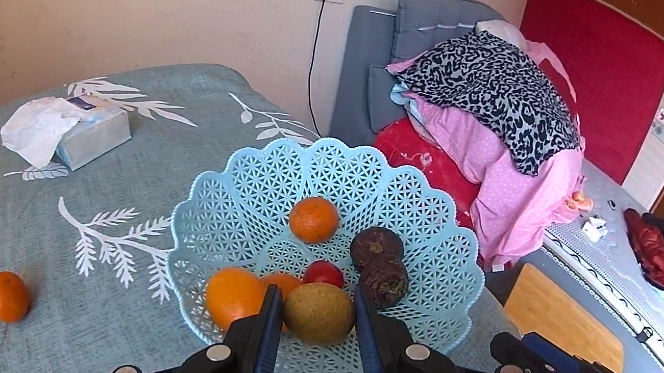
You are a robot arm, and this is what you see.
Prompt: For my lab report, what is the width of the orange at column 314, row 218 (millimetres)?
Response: About 39 millimetres.

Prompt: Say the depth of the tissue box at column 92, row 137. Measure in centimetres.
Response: About 28 centimetres.

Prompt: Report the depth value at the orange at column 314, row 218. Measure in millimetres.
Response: About 243 millimetres.

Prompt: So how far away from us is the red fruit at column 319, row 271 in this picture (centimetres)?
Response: About 21 centimetres.

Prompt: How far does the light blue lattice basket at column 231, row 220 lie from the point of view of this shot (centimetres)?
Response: About 24 centimetres.

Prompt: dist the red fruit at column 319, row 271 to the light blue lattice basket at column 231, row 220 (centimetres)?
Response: About 8 centimetres.

